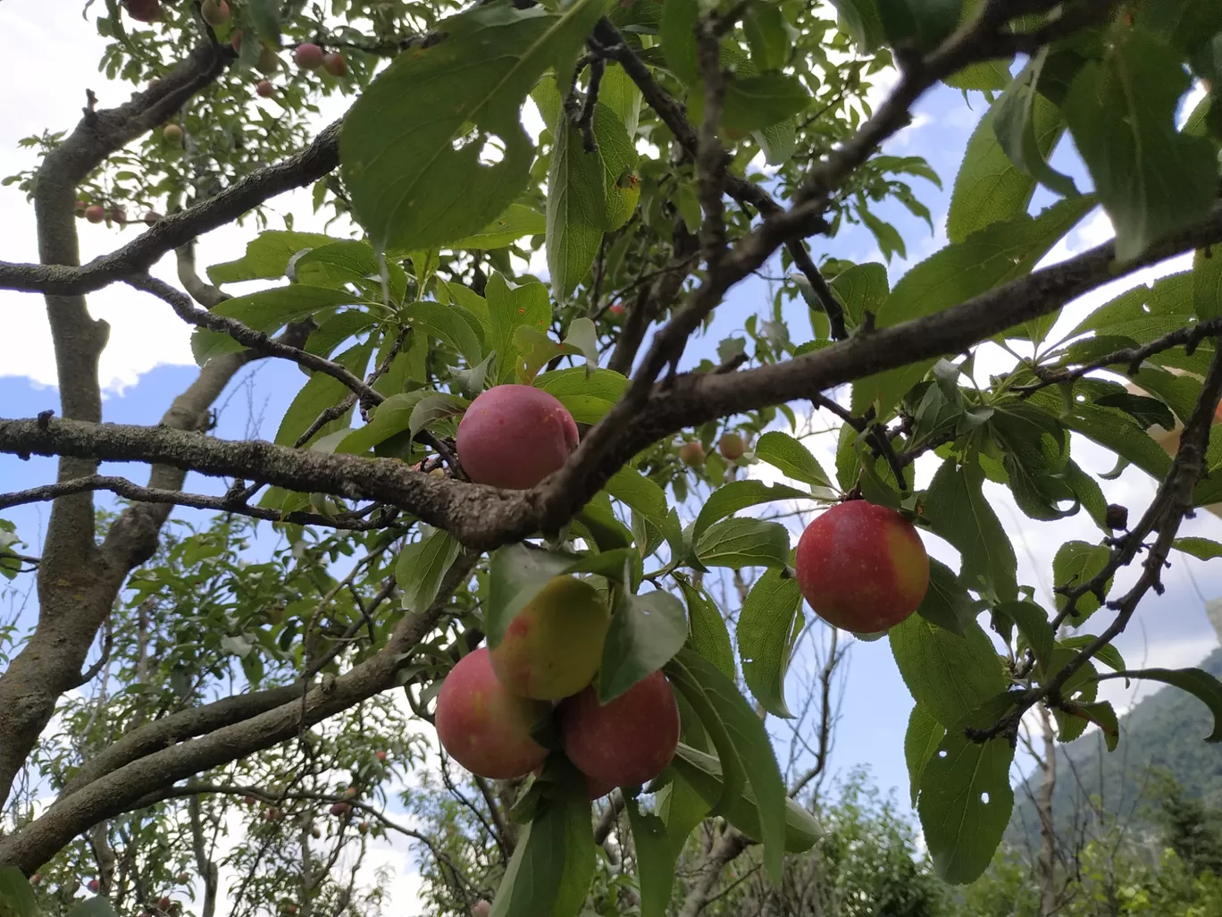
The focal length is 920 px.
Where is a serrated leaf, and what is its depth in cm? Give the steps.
Position in the image: (963, 282)
Endpoints: (853, 385), (1088, 197)
Size in the image = sqrt((1088 - 853)**2 + (385 - 197)**2) = 301 px
Real size ~ 8.8 cm
Depth = focal length * real size / size in the image = 920 * 8.8 / 301 = 26.9 cm
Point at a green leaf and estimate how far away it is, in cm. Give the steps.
Position in the image: (750, 756)
Endpoints: (690, 651), (780, 880)
Size in the image = sqrt((780 - 690)**2 + (880 - 651)**2) = 246 px
Real size ~ 7.1 cm
Depth = focal length * real size / size in the image = 920 * 7.1 / 246 = 26.6 cm
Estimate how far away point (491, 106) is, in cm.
27.1
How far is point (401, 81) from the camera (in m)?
0.255
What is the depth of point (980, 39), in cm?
17.1
